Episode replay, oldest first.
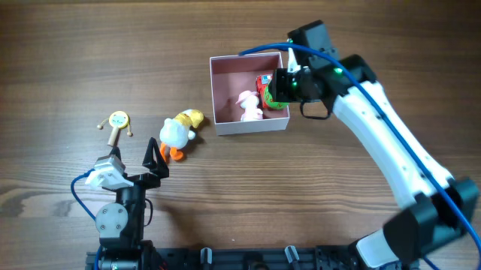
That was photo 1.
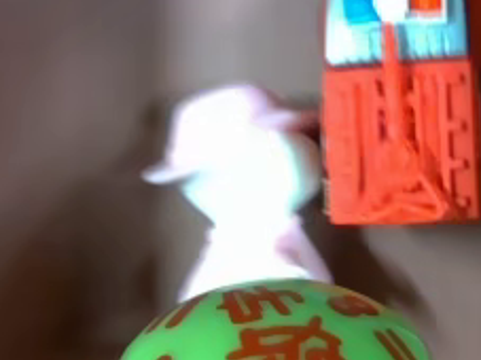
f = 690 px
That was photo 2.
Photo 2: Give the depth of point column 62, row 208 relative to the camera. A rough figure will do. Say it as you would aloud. thirty centimetres
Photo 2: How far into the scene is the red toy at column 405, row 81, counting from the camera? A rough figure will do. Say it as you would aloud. twenty centimetres
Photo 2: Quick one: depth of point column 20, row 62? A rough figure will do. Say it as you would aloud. twenty-eight centimetres
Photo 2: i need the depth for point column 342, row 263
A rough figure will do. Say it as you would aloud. twenty-seven centimetres
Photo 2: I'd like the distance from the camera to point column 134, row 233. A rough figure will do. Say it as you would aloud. thirty-one centimetres
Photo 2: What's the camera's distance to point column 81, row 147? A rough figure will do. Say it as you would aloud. thirty-one centimetres
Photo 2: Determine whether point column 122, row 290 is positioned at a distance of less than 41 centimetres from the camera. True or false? true
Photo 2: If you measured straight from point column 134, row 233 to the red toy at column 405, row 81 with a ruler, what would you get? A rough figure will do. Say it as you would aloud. fifteen centimetres
